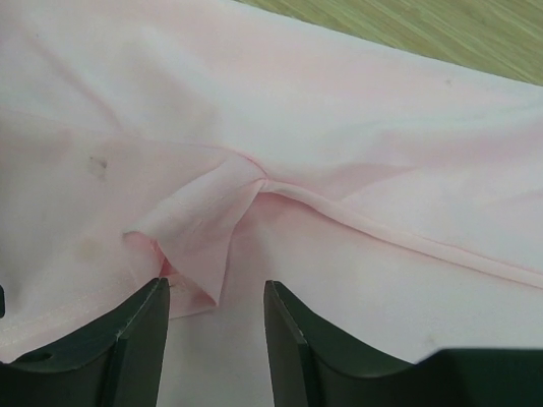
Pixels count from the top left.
The cloth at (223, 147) lies at roughly 7.7 inches from the camera.
